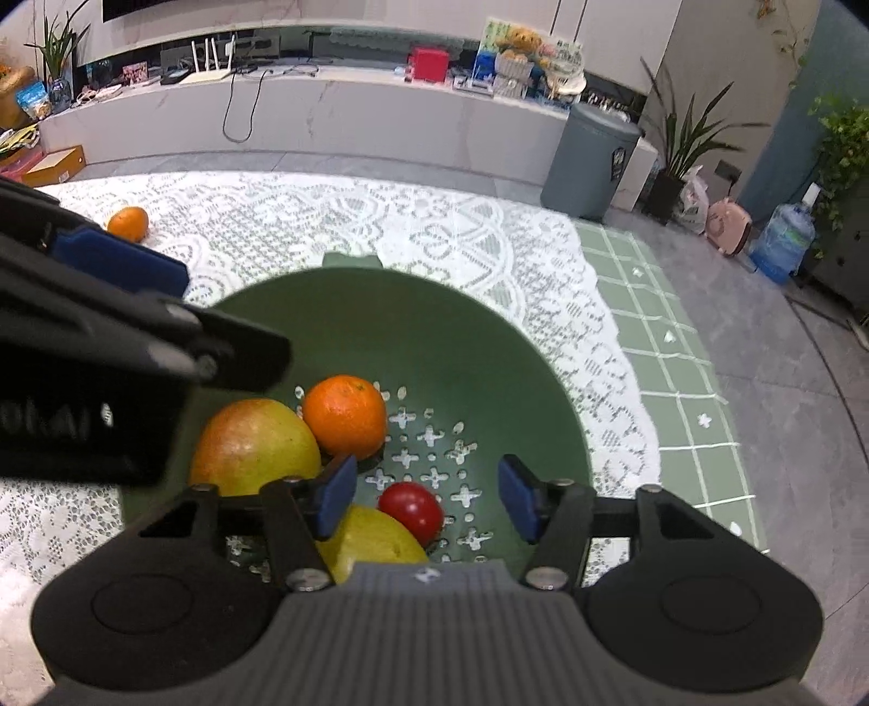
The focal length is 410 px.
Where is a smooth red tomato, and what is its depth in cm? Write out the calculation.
Position in the image: (405, 501)
Edges: (388, 487), (440, 531)
Apparent size = √((440 - 388)² + (531 - 487)²) = 68 px
True size ≈ 3.3 cm
Depth = focal length · true size / apparent size = 410 · 3.3 / 68 = 19.9 cm
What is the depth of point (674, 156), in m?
1.34
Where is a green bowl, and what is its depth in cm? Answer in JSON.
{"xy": [468, 390], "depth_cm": 23.2}
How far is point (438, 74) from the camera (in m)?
1.23
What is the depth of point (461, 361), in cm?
22.8
